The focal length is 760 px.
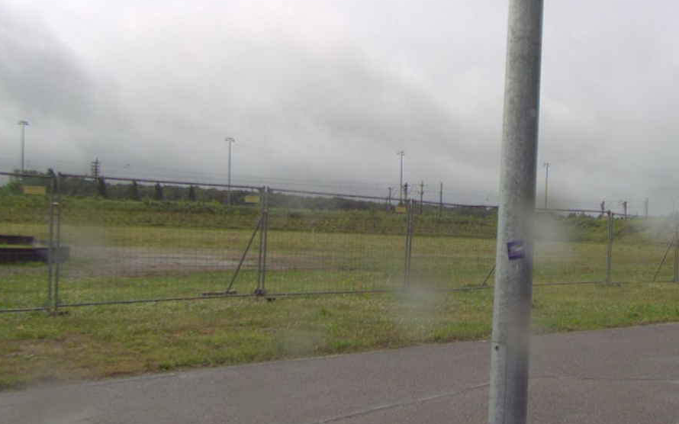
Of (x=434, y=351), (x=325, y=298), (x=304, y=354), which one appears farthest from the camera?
(x=325, y=298)

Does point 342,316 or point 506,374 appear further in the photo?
point 342,316

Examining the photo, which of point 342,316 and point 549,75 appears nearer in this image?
point 549,75

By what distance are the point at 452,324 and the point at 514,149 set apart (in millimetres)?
6979

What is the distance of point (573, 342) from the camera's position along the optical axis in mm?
9080

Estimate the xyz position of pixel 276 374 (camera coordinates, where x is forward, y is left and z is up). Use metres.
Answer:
(6.78, 0.54, -1.40)

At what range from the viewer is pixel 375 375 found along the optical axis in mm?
6777

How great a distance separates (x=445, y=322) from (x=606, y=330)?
2.27 metres

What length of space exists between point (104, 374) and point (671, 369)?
18.5 ft

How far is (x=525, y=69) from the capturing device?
10.3 feet

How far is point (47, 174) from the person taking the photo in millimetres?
11281

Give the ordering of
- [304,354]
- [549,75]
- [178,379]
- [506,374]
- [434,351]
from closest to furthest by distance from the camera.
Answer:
[549,75]
[178,379]
[506,374]
[304,354]
[434,351]

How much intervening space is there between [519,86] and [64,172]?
373 inches

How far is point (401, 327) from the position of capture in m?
9.52

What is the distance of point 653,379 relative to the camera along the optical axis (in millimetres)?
7194

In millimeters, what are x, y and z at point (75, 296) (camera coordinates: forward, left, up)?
(13908, 4548, -1434)

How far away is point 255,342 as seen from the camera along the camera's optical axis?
8228 millimetres

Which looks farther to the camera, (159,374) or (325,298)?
(325,298)

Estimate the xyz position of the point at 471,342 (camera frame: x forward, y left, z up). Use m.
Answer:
(8.81, -1.58, -1.48)

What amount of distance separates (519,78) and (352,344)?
5.49 metres

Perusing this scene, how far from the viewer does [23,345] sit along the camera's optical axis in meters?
8.24

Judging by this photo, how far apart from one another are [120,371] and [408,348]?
3022 mm

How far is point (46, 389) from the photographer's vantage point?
618cm
